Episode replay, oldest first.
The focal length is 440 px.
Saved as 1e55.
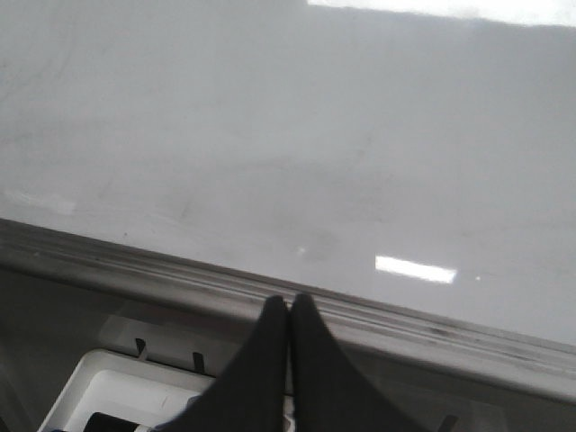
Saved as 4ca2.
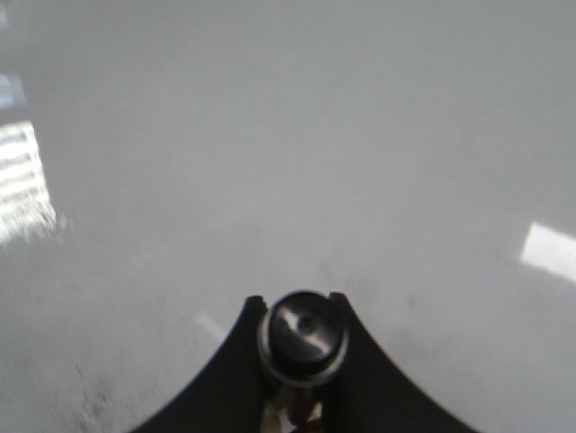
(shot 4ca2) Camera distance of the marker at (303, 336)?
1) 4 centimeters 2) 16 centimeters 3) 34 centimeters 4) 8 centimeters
4
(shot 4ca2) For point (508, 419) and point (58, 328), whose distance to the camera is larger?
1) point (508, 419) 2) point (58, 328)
2
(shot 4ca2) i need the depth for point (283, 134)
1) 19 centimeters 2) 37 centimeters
2
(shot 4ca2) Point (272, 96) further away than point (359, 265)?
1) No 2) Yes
2
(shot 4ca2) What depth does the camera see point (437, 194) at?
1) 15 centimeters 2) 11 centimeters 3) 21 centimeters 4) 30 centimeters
4
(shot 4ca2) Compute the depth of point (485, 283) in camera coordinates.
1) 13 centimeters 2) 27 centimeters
2
